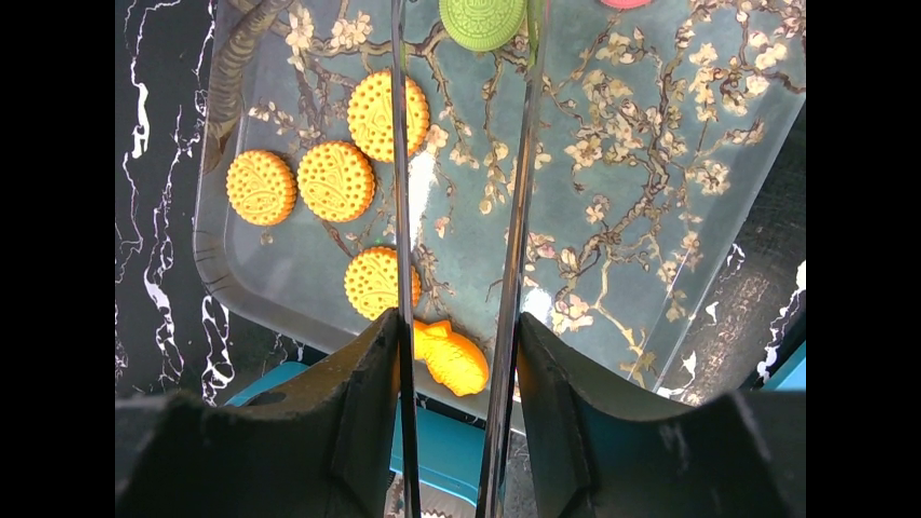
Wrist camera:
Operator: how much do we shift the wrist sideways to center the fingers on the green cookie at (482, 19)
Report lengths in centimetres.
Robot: Right: 1.2 centimetres
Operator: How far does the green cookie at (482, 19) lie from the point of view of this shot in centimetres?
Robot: 21.5 centimetres
